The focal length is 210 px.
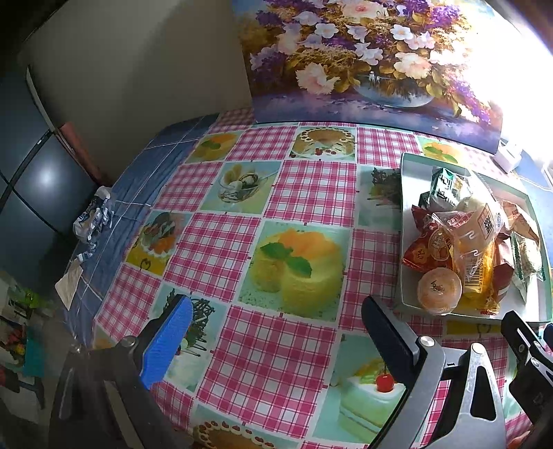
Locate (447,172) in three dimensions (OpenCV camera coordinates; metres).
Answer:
(0.214, -0.081, 0.192)

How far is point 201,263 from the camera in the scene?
27.6 centimetres

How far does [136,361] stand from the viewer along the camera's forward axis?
0.055 meters

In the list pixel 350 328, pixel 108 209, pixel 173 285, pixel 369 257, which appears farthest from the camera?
pixel 108 209

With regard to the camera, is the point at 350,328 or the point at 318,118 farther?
the point at 318,118

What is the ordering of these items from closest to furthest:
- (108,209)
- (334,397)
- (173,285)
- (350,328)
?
(334,397) → (350,328) → (173,285) → (108,209)

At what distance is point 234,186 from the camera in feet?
1.125

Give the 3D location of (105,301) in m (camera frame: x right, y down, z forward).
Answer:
(-0.308, 0.116, 0.280)

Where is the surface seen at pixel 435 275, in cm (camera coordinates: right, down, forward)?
(15.6, 3.7, 16.2)

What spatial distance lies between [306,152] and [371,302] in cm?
31.1

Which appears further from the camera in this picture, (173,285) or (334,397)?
(173,285)

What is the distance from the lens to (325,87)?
1.118ft

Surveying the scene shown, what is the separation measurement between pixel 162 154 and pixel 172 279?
40.7cm

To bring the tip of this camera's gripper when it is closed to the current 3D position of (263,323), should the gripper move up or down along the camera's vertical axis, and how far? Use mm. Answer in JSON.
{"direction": "down", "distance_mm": 58}

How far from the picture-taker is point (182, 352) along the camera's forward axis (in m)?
0.212

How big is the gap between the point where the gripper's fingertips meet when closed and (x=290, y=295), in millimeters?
102

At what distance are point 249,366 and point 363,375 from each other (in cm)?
11.6

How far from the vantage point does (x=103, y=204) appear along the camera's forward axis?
0.395 metres

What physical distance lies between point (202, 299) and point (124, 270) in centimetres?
18.9

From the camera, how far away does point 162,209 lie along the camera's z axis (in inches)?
14.26

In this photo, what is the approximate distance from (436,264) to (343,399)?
0.535ft

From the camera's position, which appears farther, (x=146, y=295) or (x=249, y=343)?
(x=146, y=295)

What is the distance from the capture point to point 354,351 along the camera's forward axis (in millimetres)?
178

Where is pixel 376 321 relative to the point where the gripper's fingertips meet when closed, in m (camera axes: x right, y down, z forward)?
(0.047, 0.004, -0.044)

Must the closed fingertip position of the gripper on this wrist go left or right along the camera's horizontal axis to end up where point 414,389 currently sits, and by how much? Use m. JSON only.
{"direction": "right", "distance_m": 0.042}

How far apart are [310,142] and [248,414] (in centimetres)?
42.0

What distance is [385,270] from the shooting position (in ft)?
0.701
